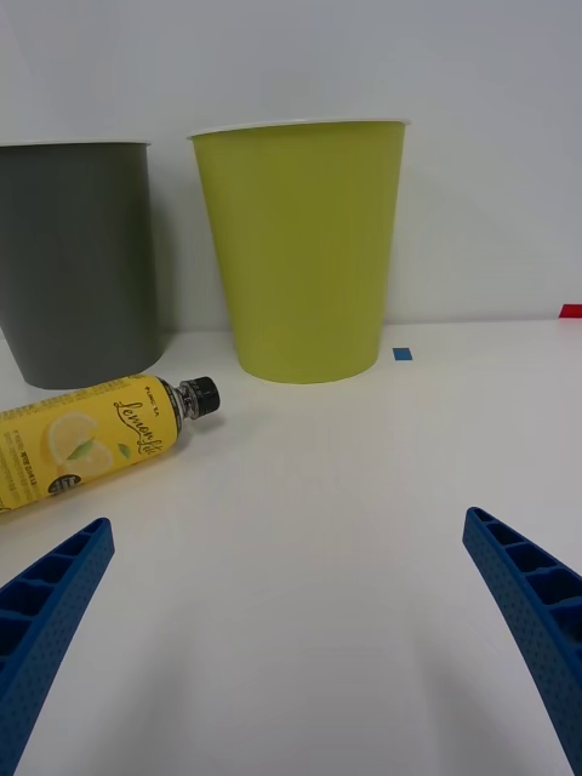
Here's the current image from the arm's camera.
Q1. Is the width of the light green bin near (302, 240) above 40 cm? Reply YES or NO.
A1. NO

Q2. Check which of the light green bin near (302, 240) and the bottle near (45, 449) is farther from the camera. Reply in plain English.
A2. The more distant is the light green bin.

